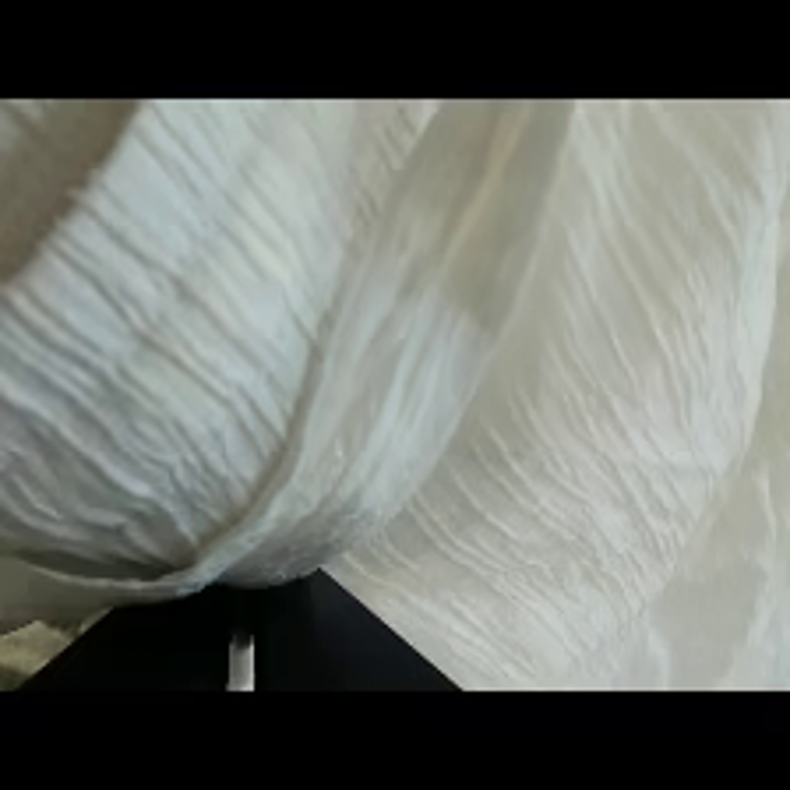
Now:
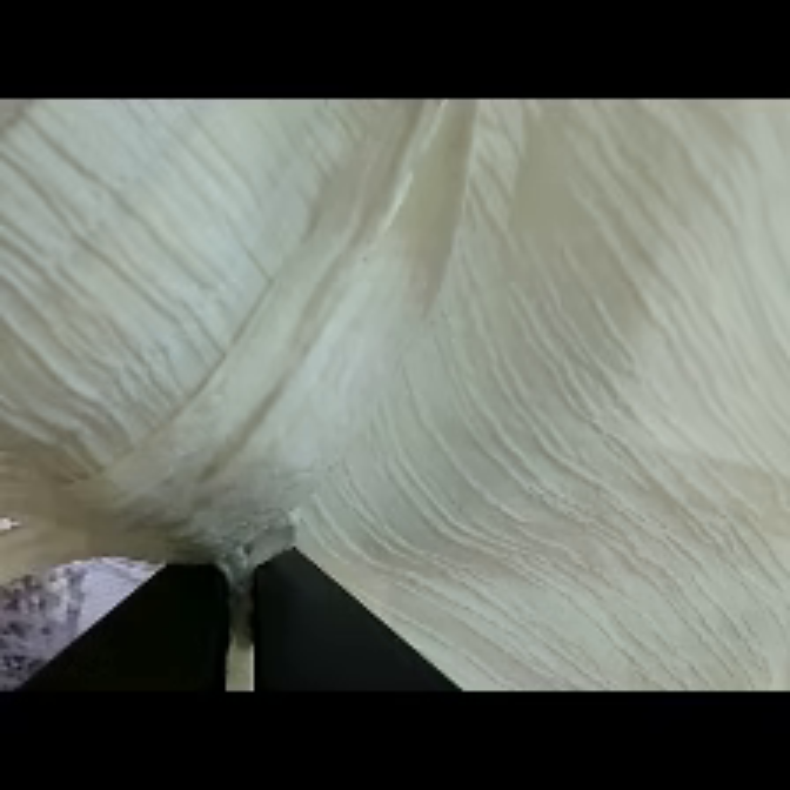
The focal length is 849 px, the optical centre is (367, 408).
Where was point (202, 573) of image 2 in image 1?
on the gripper
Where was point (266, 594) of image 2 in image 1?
on the gripper
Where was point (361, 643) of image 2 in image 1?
on the gripper
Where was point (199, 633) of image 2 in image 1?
on the gripper
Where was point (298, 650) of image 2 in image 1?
on the gripper
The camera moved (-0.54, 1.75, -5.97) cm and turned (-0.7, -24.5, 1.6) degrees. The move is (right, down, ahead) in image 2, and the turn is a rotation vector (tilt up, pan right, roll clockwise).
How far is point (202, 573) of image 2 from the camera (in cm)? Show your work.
Match in image 1: it moves with the camera, so can't triangulate
Depth by eye ≈ 13.4 cm
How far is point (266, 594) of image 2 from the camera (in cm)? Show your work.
Match in image 1: it moves with the camera, so can't triangulate
Depth by eye ≈ 12.8 cm
